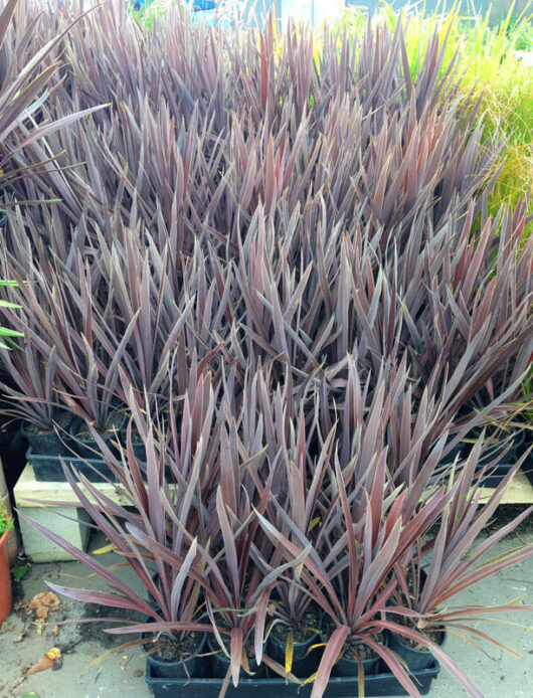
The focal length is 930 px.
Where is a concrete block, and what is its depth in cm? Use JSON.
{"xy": [58, 527], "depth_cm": 208.7}
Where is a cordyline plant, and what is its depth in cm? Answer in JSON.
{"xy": [186, 529], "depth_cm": 171.5}
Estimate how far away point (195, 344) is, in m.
1.965
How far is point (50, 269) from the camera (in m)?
2.105
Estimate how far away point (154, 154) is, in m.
2.454
